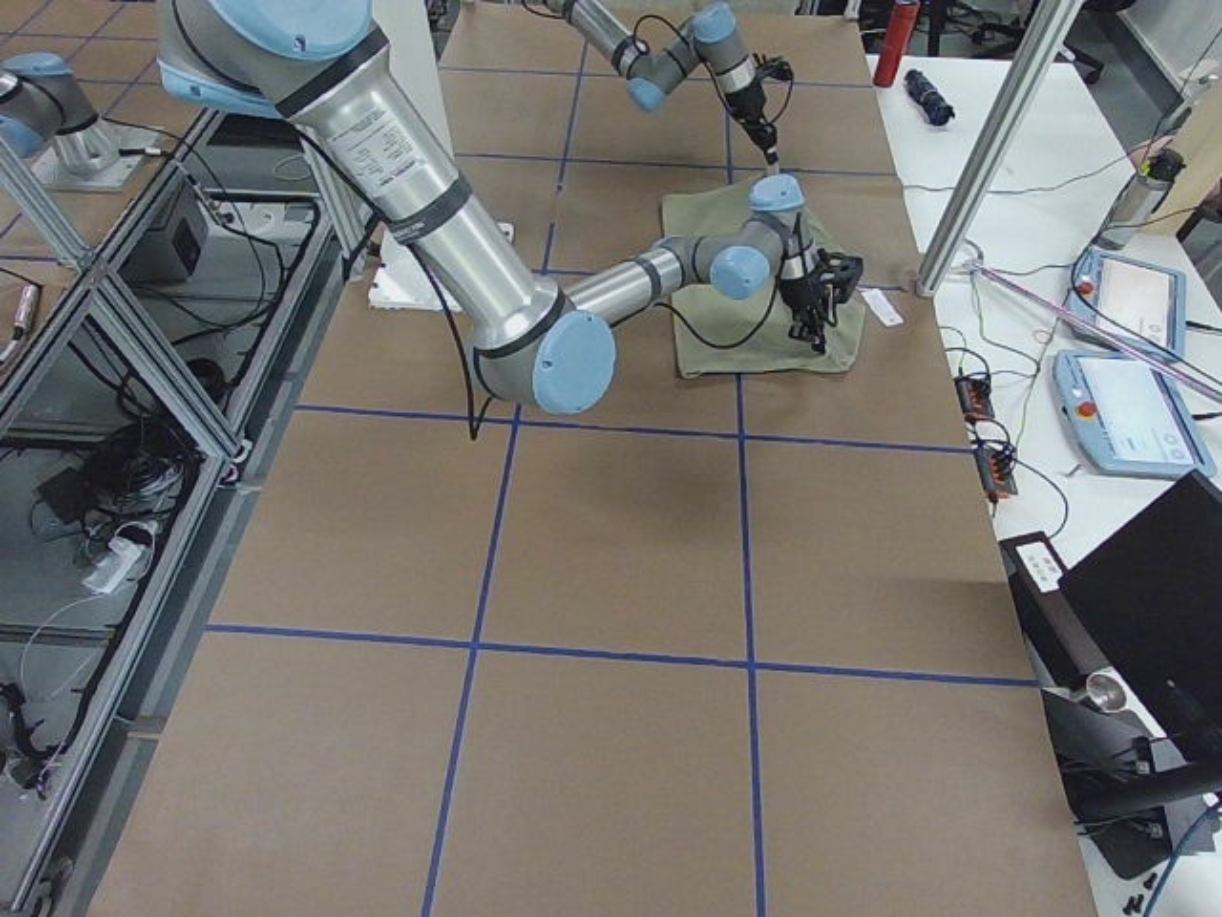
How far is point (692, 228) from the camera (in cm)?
153.2
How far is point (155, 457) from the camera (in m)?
2.01
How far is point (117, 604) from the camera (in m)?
1.81
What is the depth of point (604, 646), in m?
1.02
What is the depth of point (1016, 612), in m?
1.07
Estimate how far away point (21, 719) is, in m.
1.65
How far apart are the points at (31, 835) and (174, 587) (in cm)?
60.6
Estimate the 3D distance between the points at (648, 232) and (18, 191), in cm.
125.0
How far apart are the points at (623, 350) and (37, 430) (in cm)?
190.0
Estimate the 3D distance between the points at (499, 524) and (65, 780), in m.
1.29
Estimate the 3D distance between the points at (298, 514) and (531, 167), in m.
1.01
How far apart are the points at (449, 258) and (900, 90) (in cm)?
191.9
